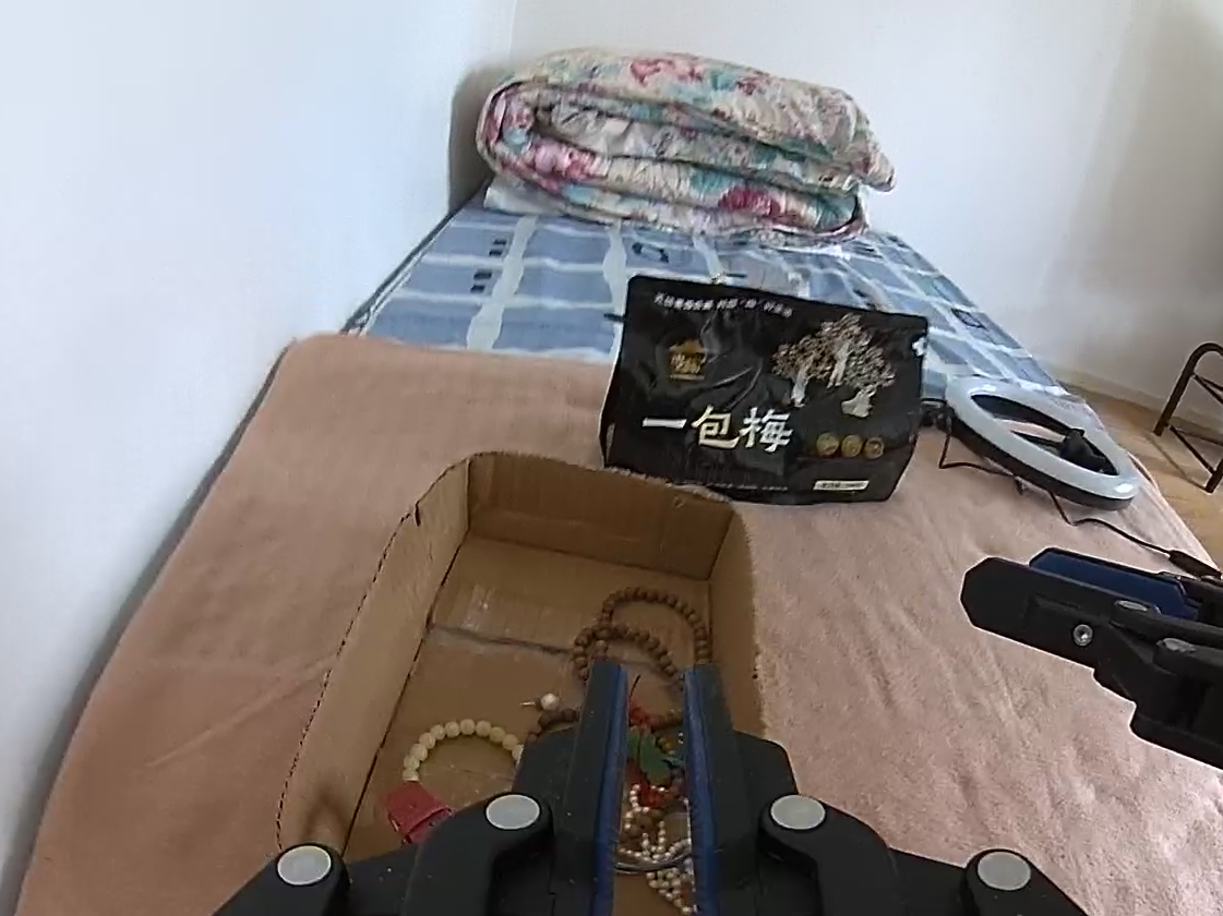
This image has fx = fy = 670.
distance camera the black snack bag
Use a full sentence.
Answer: The z-distance from the camera to the black snack bag is 0.471m.
Determine whether the black snack bag is wider than 0.3m. Write 1 for yes and 0 for no.
Answer: 0
Work out how far the shallow cardboard box at 505,558 is from the black snack bag at 766,396. Use a full sentence.
Answer: The segment joining the shallow cardboard box at 505,558 and the black snack bag at 766,396 has a length of 0.216m.
